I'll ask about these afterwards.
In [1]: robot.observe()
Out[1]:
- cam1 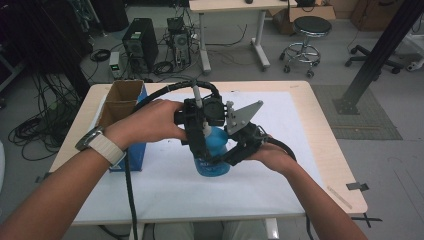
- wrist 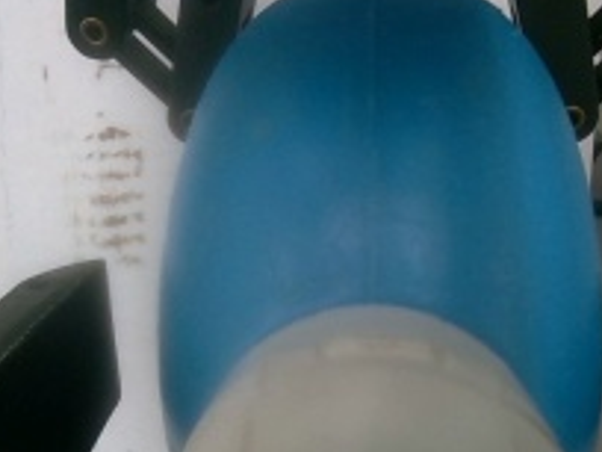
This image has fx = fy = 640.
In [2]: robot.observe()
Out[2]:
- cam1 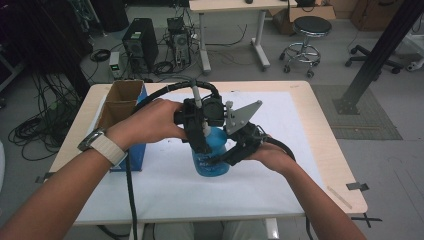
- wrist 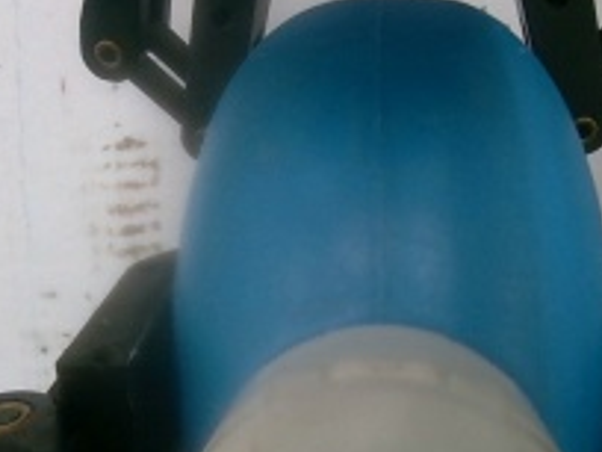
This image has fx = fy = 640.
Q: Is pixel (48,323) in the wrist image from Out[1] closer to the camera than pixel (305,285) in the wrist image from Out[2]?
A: no
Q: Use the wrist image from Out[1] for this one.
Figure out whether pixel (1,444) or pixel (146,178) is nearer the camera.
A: pixel (1,444)
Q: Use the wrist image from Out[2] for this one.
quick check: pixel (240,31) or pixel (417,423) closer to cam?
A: pixel (417,423)
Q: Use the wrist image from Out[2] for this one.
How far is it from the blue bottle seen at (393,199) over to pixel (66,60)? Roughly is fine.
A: approximately 31 cm
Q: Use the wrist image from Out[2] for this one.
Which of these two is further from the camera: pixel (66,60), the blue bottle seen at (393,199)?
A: pixel (66,60)
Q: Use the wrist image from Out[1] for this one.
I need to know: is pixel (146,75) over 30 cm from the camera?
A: no
